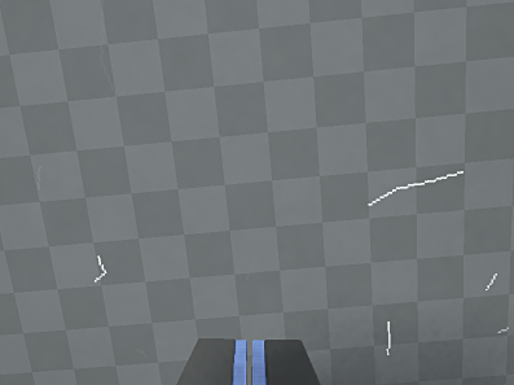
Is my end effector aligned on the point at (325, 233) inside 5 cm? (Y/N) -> Y
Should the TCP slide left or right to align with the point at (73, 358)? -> left
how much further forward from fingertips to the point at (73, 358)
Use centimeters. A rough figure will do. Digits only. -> 6
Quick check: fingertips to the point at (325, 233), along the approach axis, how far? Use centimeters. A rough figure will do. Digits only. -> 5
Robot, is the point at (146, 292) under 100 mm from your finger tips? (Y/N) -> Y
